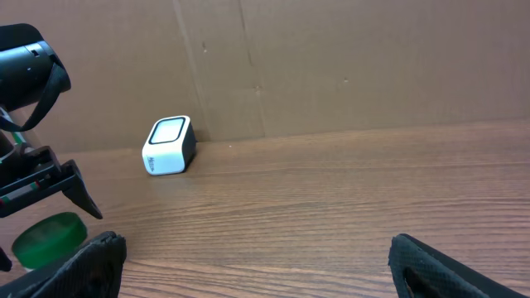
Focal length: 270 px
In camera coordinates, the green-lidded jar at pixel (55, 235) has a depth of 12 inches.
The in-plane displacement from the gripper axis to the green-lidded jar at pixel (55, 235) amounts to 9 inches to the left and 6 inches down.
